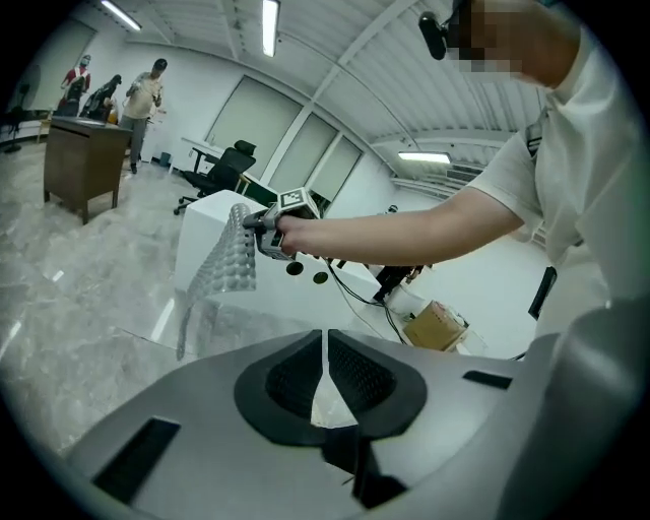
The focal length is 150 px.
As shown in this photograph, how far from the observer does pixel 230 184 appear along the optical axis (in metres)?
1.642

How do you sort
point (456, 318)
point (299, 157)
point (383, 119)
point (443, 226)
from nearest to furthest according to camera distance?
point (443, 226) < point (456, 318) < point (383, 119) < point (299, 157)

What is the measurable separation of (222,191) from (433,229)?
4.601 ft

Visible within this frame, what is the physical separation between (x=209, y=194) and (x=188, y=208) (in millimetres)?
1169

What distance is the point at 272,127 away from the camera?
8.624 ft

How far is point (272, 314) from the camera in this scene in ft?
3.541

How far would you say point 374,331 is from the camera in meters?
1.647

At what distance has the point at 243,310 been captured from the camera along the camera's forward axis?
3.187 ft

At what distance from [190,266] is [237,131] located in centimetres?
337.9

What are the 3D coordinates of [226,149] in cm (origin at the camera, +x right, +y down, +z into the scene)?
(-135.4, -150.6, 165.6)

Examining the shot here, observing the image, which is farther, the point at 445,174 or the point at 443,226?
the point at 445,174

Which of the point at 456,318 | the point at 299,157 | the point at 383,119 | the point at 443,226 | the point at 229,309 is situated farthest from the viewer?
the point at 299,157

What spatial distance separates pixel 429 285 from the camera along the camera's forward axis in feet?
8.643

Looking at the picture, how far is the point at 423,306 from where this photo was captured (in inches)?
100.59

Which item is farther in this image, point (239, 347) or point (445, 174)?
point (445, 174)

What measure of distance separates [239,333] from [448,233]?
1.069 meters

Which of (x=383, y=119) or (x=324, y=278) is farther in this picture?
(x=383, y=119)

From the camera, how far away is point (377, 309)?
2203 millimetres

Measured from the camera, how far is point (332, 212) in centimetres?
399.8

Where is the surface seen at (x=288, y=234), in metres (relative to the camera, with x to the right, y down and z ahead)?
(-0.072, -0.048, 0.303)

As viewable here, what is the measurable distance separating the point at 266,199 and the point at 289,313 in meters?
2.483

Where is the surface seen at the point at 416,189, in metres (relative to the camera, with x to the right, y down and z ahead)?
(2.381, -1.776, 3.425)

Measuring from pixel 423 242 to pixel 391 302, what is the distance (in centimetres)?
257.6
